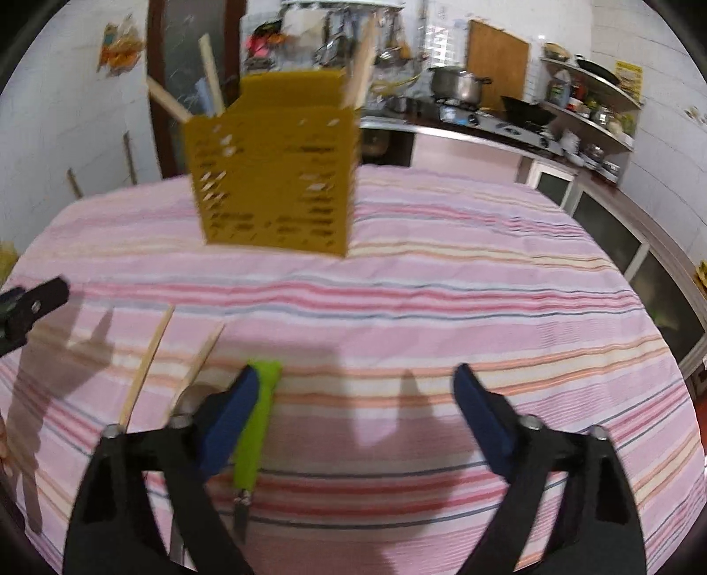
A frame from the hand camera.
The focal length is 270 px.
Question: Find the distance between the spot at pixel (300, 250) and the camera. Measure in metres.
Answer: 0.247 m

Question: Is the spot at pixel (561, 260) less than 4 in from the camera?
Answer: no

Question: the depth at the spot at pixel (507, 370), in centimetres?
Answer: 16.2 cm

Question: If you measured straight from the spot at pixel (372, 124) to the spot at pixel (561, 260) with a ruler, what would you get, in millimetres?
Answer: 818 mm

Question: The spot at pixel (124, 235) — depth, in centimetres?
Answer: 25.7 cm

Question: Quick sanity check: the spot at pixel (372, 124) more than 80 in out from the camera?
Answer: no

